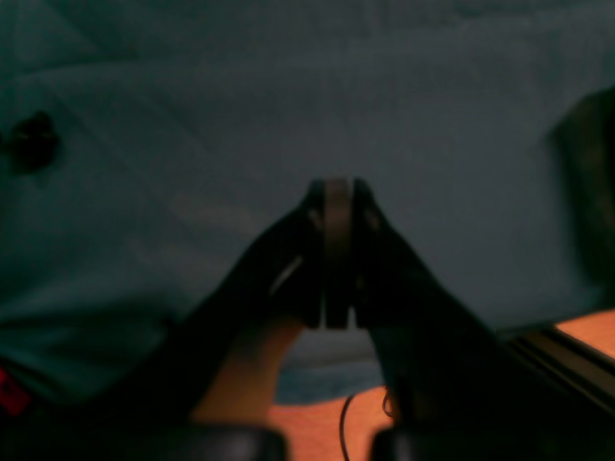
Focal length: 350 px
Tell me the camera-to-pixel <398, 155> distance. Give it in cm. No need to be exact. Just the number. 18
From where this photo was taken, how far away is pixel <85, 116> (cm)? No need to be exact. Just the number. 18
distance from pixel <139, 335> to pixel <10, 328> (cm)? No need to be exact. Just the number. 7
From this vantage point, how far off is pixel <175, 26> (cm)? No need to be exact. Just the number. 18
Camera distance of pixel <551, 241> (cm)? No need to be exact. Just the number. 18
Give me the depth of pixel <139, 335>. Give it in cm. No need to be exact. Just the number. 19
